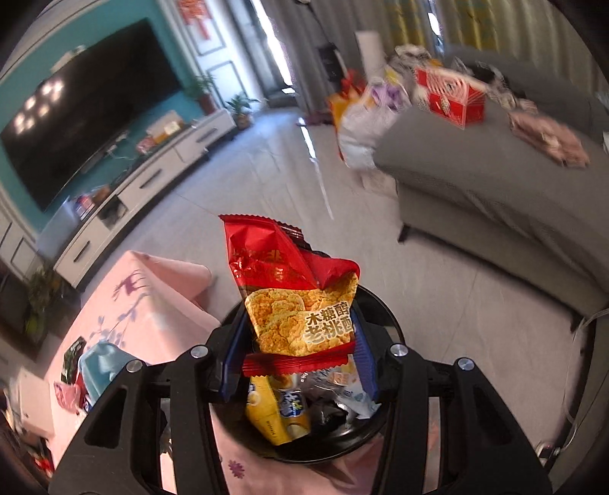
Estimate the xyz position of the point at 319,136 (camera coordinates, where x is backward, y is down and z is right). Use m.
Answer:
(-1.500, -0.768, 0.123)

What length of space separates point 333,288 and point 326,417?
0.253 meters

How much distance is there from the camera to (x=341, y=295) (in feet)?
0.351

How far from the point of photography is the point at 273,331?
94 mm

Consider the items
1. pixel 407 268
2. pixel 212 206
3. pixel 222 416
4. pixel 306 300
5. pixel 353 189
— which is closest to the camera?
pixel 306 300

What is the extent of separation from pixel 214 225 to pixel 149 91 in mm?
1491

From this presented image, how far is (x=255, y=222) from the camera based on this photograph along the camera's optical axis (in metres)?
0.115

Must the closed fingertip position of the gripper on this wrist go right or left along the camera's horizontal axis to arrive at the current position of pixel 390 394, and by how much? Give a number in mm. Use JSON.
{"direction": "right", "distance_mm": 27}

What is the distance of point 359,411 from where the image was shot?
0.209 m

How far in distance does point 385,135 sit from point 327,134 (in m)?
1.058

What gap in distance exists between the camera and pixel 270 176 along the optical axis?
1313mm

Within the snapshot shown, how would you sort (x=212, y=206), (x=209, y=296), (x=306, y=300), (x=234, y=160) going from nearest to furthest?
(x=306, y=300) < (x=209, y=296) < (x=212, y=206) < (x=234, y=160)

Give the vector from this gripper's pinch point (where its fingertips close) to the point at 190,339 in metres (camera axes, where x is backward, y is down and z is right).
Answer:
(-0.207, 0.116, -0.186)

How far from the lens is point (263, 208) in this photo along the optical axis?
1122 mm

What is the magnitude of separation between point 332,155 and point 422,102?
2.575ft

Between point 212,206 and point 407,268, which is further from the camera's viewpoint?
point 212,206

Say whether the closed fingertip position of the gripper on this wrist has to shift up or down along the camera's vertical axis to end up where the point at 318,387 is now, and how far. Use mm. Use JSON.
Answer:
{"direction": "down", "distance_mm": 129}

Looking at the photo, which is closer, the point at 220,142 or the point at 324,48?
the point at 324,48

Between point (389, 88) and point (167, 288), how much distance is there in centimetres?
98.8

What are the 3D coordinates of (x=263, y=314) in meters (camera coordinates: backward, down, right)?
(-0.098, 0.029, -0.017)

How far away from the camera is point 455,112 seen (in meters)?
0.424

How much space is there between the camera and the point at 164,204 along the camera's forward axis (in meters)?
1.595

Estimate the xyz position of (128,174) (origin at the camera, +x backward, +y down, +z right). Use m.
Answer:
(-1.401, -0.573, -1.363)

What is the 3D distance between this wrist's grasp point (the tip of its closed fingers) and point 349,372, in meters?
0.167

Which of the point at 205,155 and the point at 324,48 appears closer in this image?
the point at 324,48

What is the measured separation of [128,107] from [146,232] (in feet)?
3.611

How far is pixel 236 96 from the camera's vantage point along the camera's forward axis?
1957 millimetres
